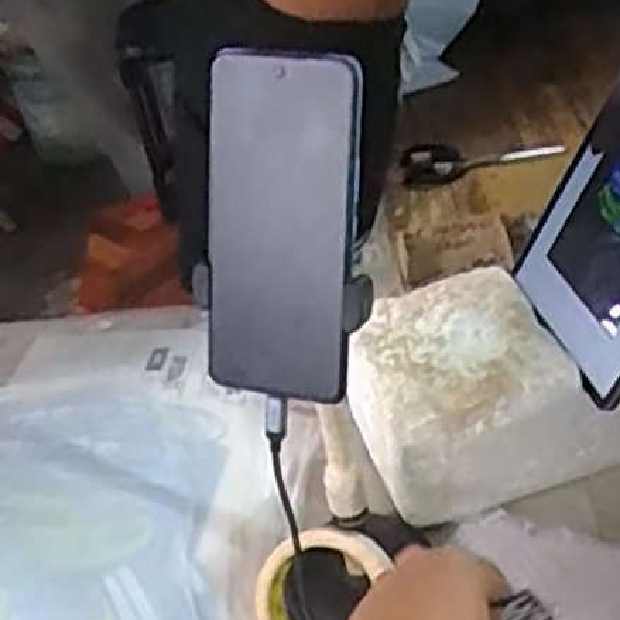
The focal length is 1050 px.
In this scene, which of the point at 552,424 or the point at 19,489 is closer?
the point at 552,424

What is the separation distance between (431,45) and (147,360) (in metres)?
0.629

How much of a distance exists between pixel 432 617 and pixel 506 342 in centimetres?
27.9

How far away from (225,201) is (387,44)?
582 mm

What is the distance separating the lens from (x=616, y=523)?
29.18 inches

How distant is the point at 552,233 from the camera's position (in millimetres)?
794

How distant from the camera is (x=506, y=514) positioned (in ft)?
2.504

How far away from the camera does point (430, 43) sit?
4.355 feet

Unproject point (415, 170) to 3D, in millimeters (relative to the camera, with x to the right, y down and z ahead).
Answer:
(121, -160, 1196)

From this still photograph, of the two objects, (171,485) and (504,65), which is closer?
(171,485)

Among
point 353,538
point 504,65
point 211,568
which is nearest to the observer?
point 353,538

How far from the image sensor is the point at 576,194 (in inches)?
30.32

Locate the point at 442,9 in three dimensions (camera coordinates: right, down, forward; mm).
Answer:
(167, -378, 1322)

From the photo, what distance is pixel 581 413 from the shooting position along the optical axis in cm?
72.8

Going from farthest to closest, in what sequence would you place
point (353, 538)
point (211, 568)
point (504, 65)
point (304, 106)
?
point (504, 65) → point (211, 568) → point (353, 538) → point (304, 106)

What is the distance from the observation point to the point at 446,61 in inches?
53.42

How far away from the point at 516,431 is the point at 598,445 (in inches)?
3.11

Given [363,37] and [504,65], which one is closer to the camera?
[363,37]

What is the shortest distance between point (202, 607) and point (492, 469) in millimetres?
225

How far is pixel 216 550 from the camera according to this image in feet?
2.490

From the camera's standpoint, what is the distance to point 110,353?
0.951 m

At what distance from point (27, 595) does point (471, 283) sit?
39.1cm

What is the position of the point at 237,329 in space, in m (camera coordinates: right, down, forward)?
(-0.036, 0.010, 0.530)
